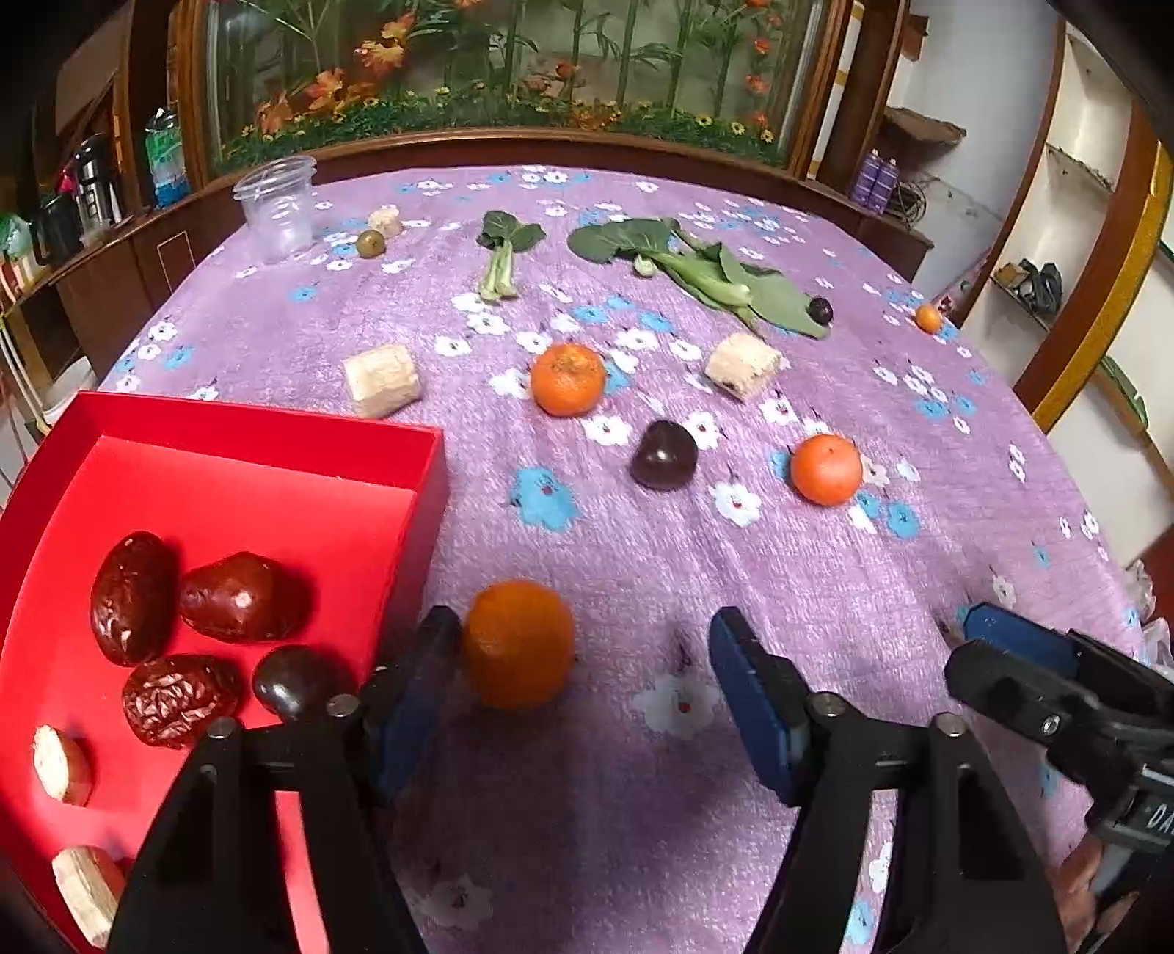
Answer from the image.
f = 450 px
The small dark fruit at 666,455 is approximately 2.4 cm in width.
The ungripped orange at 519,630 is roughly 2.9 cm across.
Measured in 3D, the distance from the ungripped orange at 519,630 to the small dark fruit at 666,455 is 9.0 cm.
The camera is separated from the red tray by 15.3 cm.
